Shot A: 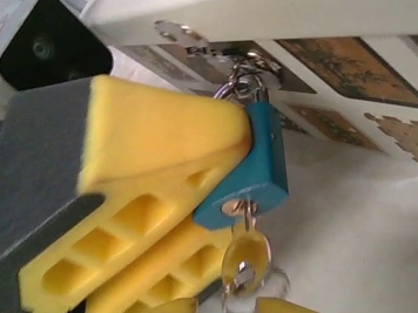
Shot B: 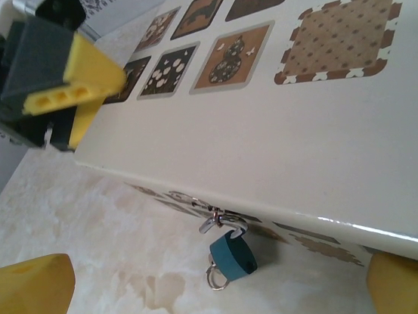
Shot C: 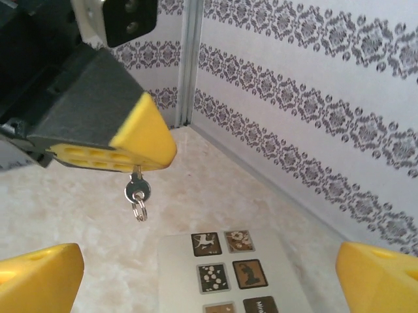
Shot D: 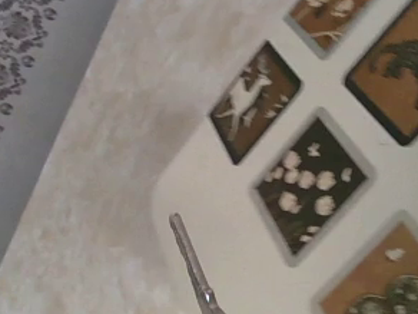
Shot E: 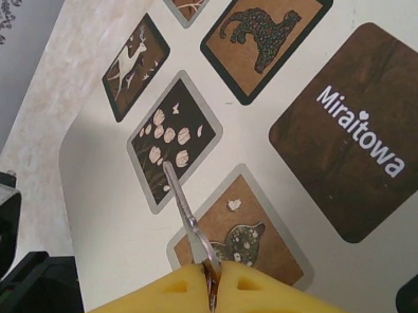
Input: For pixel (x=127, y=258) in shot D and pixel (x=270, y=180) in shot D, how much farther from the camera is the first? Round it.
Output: Roughly 0.22 metres farther from the camera.
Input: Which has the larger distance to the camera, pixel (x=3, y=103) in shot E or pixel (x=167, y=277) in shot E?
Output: Pixel (x=3, y=103) in shot E sits farther back.
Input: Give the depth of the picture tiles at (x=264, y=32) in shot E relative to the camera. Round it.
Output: It's roughly 0.12 metres from the lens.
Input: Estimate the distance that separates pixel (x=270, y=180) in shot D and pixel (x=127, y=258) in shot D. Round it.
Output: Somewhere around 0.24 metres.
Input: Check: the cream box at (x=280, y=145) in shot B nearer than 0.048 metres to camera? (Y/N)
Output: N
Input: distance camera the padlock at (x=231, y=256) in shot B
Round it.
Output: Approximately 0.16 metres.
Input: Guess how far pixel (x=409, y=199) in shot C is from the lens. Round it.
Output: Maybe 0.43 metres.
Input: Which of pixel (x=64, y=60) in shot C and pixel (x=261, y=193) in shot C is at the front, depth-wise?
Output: Pretty sure it's pixel (x=64, y=60) in shot C.
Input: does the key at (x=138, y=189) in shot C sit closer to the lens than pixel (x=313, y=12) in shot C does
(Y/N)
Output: Y
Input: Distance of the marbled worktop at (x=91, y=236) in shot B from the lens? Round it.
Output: Roughly 0.30 metres.
